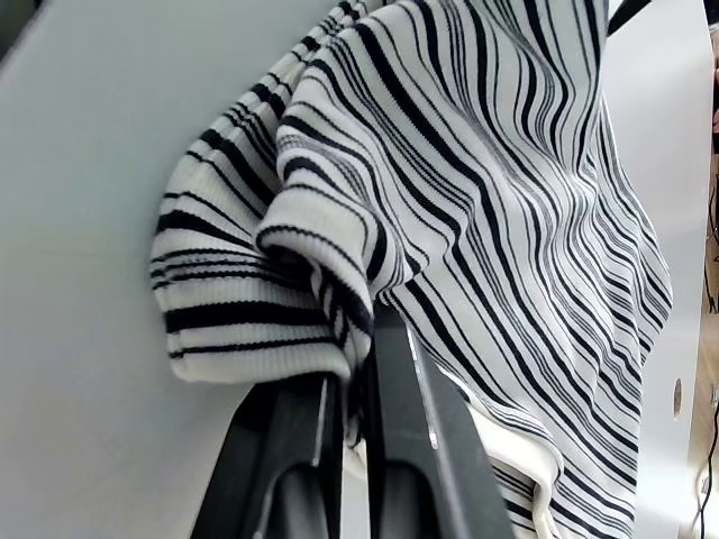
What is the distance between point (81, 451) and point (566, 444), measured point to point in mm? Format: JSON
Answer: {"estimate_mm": 180}
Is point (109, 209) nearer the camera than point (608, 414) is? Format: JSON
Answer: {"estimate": true}
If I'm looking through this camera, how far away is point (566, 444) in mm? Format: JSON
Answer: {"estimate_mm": 156}
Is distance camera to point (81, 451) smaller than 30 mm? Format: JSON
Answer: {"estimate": false}
